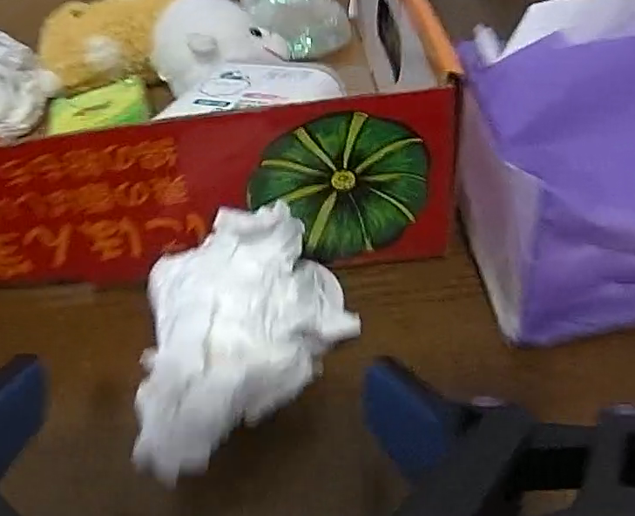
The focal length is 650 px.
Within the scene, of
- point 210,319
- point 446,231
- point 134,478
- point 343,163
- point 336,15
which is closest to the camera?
point 210,319

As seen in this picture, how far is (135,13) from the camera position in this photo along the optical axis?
1.032 ft

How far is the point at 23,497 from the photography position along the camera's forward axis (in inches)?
6.66

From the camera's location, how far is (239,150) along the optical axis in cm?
19.2

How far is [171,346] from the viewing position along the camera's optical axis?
0.424 feet

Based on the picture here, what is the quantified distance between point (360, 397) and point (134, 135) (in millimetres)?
103

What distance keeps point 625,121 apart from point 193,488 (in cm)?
16.4

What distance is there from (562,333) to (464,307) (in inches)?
1.41

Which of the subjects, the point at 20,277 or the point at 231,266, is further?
the point at 20,277

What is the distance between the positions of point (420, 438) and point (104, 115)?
0.763ft

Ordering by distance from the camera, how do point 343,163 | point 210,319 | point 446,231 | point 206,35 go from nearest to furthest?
point 210,319
point 343,163
point 446,231
point 206,35

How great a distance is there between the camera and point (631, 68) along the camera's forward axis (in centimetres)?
17.7

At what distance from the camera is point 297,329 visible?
0.137 metres

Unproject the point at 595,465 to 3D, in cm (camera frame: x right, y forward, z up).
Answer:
(3.7, 7.7, -2.7)

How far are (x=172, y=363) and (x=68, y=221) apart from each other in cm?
10.2

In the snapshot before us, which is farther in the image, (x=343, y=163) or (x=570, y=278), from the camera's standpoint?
(x=343, y=163)

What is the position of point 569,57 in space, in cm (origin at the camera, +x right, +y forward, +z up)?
(7.6, 17.5, 5.7)

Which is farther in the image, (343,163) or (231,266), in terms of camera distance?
(343,163)

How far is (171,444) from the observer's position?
12.5 centimetres

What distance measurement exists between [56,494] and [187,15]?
0.236m

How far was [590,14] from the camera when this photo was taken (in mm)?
175

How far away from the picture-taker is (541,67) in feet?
0.576

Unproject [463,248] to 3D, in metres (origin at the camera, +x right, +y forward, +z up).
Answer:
(0.054, 0.234, 0.003)
